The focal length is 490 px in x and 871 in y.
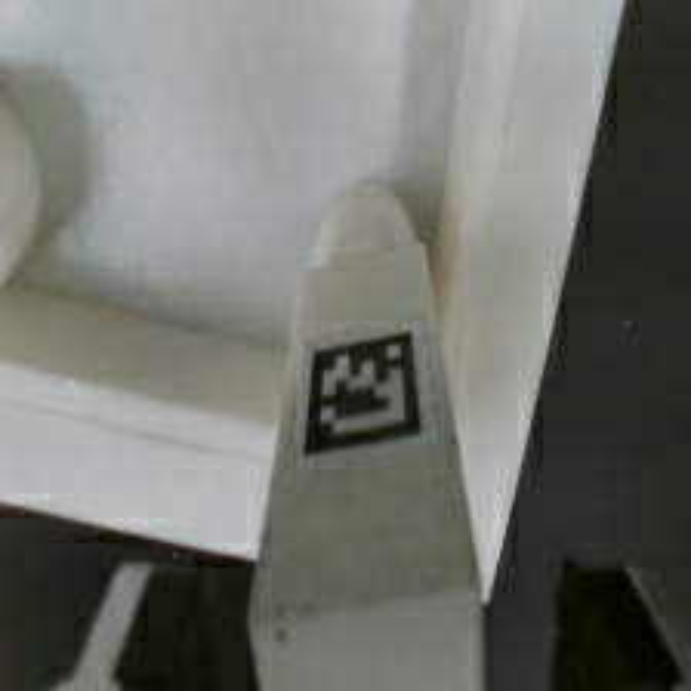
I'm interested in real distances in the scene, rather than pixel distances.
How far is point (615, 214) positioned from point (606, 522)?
0.224ft

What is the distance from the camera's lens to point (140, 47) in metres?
0.138

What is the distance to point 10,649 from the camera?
20.1 centimetres

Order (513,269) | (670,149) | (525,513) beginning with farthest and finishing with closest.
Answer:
(525,513) > (670,149) > (513,269)

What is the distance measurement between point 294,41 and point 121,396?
0.249 feet

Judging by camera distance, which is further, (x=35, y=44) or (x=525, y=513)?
(x=525, y=513)

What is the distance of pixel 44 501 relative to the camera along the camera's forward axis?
0.471 feet

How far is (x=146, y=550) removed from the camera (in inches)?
7.08

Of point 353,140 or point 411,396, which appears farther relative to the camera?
point 353,140

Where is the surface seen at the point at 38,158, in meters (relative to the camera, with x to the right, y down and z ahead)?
(-0.093, -0.030, 0.146)

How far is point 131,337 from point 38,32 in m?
0.054

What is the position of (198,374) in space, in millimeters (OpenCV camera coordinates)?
(-46, 6, 150)

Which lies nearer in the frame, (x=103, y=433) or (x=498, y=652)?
(x=103, y=433)

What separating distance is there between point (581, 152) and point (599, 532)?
0.327 feet

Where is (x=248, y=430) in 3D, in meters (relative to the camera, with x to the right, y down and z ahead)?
(-0.030, 0.015, 0.144)

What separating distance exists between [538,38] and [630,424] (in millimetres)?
97

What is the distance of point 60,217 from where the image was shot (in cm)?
15.0

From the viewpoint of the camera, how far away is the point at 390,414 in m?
0.085

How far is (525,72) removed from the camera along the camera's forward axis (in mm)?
113

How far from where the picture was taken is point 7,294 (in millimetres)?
155

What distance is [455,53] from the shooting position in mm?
137

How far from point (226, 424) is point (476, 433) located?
0.072 metres

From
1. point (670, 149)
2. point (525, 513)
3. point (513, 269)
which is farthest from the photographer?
point (525, 513)
